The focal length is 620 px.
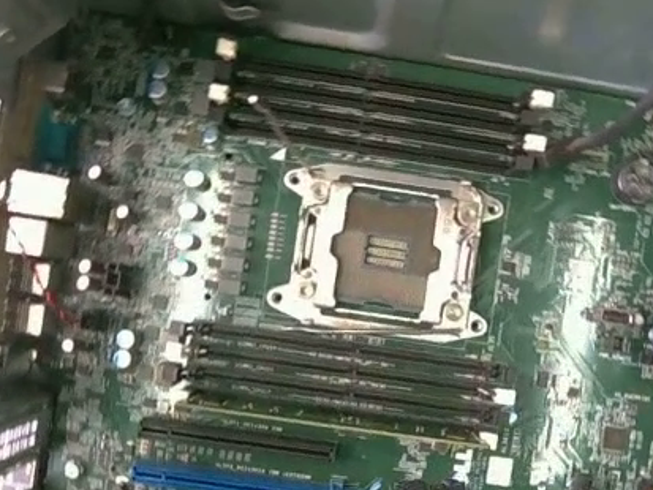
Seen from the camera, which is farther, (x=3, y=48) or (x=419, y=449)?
(x=419, y=449)

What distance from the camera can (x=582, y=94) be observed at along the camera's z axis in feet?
0.966

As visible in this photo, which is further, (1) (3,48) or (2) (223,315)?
(2) (223,315)

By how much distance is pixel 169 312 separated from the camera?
11.69 inches

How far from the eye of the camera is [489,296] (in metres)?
0.288

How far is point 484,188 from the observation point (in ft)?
0.959

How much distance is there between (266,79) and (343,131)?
43 millimetres

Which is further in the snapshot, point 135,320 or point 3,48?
point 135,320

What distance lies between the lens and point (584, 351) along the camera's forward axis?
0.927 feet

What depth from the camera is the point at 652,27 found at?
230 mm

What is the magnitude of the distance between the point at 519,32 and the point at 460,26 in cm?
2.4

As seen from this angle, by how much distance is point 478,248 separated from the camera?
0.290 metres

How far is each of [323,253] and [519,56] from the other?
4.91 inches

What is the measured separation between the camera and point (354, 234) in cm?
29.1

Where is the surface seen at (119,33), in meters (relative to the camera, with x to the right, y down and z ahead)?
(-0.096, -0.098, 0.310)

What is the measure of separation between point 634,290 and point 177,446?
22.9 cm

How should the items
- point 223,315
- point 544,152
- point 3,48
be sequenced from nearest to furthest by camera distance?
point 3,48 < point 544,152 < point 223,315

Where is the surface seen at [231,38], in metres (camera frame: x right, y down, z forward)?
(-0.043, -0.096, 0.305)

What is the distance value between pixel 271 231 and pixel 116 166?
7.8cm

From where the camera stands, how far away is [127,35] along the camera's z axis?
0.309m

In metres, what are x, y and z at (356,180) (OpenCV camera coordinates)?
(0.015, -0.029, 0.294)

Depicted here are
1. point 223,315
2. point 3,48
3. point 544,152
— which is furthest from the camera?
point 223,315

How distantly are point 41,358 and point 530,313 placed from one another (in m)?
0.227
